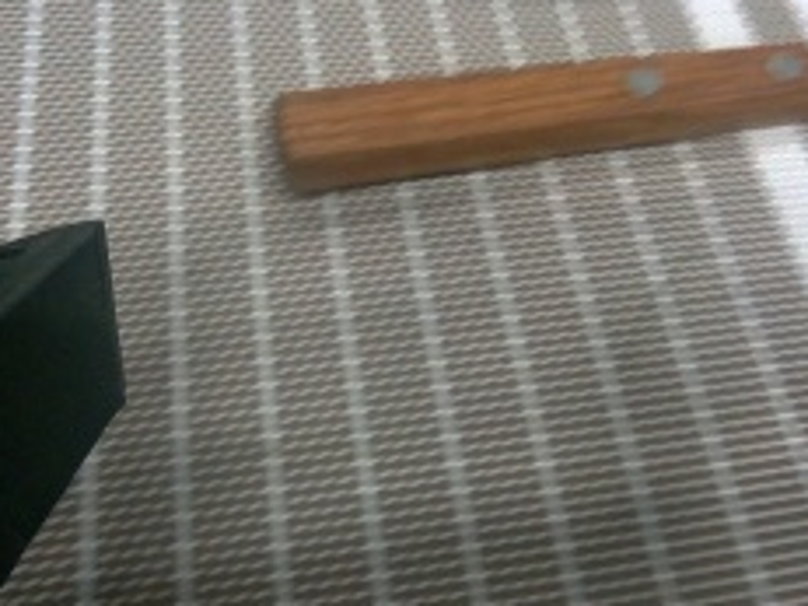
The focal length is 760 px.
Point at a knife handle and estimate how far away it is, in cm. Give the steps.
Pixel: (554, 113)
Endpoints: (554, 63), (563, 150)
Size in the image = √((563 − 554)² + (150 − 63)²) = 87 px
Physical size ≈ 1.5 cm
Distance = focal length × physical size ÷ size in the image = 760 × 1.5 ÷ 87 = 13.1 cm
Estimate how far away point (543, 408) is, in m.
0.114
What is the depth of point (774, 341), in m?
0.120
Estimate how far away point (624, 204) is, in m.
0.131
